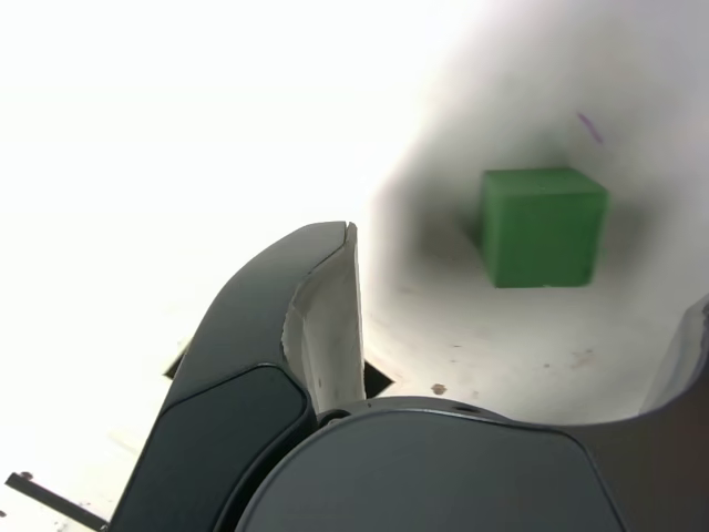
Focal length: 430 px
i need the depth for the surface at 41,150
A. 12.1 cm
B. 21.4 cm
B.
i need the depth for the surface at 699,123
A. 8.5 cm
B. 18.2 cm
B.
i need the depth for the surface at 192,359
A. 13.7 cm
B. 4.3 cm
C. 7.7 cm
C.
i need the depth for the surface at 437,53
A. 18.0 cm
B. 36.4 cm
A.
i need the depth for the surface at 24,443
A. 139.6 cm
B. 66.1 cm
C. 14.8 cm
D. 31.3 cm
D.
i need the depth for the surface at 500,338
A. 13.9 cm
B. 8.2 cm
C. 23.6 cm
C.
